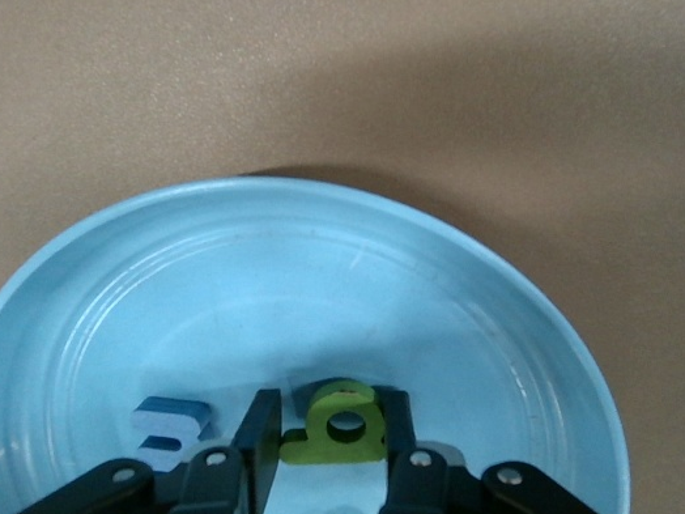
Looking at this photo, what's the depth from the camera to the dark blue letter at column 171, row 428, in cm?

16.6

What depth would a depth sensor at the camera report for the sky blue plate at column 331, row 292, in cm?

15.3

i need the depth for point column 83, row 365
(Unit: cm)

16.8

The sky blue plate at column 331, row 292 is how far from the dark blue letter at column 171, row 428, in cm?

7.0

